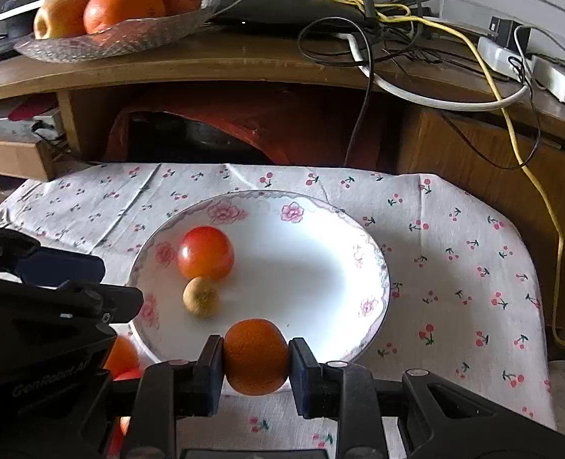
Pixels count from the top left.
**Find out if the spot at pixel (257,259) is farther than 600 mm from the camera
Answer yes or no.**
No

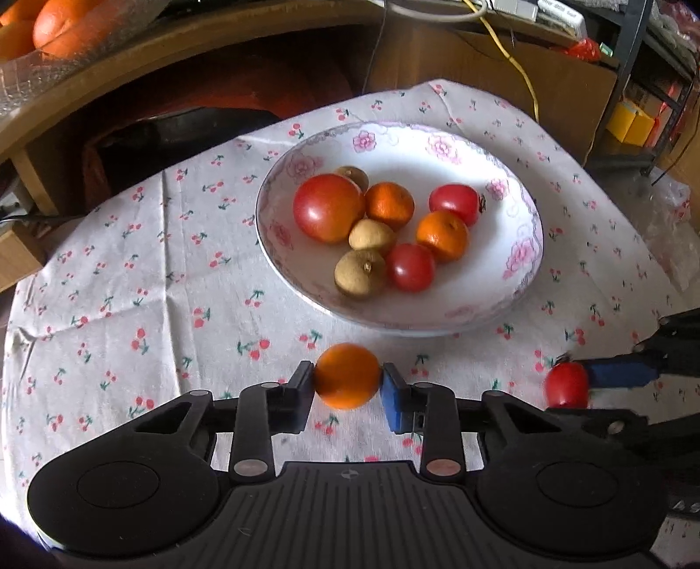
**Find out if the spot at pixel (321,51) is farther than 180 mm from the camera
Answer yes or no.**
Yes

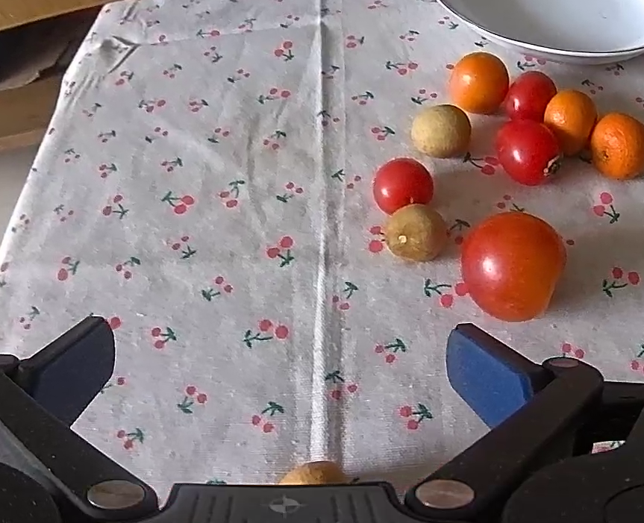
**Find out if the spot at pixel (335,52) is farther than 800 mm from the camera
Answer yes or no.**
No

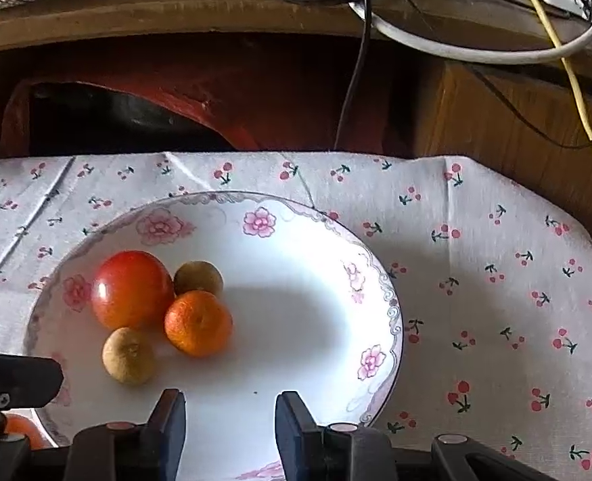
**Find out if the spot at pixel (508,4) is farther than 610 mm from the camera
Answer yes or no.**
No

